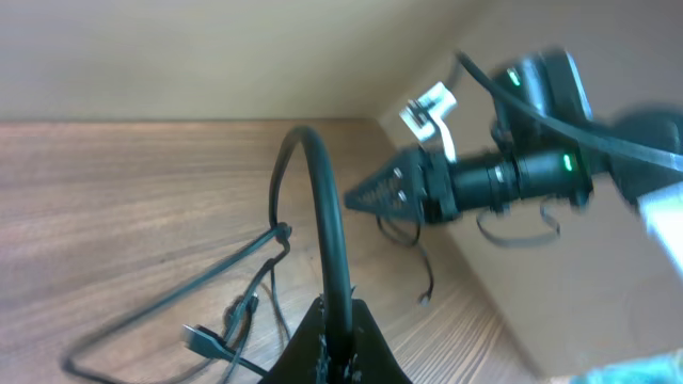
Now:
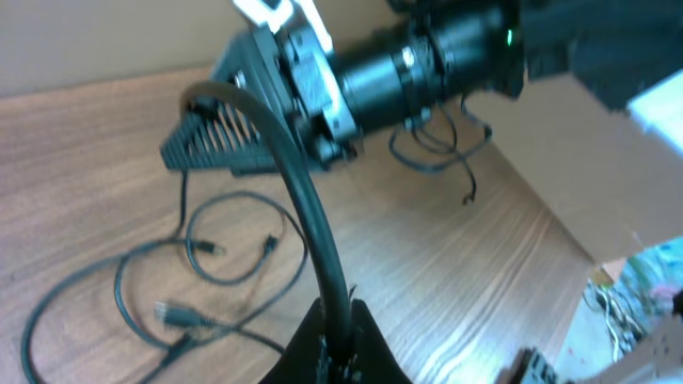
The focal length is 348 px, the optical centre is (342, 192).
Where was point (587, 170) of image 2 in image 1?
[540, 282]
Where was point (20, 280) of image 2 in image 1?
out of view
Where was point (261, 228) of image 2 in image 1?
[198, 310]
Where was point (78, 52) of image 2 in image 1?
[36, 88]
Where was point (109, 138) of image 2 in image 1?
[45, 183]
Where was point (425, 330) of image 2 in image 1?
out of view
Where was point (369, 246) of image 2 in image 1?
hidden
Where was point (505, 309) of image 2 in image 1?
out of view
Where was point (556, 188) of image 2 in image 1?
[510, 295]
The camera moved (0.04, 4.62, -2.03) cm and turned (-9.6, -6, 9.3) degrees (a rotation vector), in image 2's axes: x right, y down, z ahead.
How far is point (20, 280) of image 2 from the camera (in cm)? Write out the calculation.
Same point in image 1: out of view, so can't triangulate
Depth by eye ≈ 35.3 cm
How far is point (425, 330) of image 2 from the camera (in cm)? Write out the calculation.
Same point in image 1: out of view, so can't triangulate
Depth by eye ≈ 53.6 cm
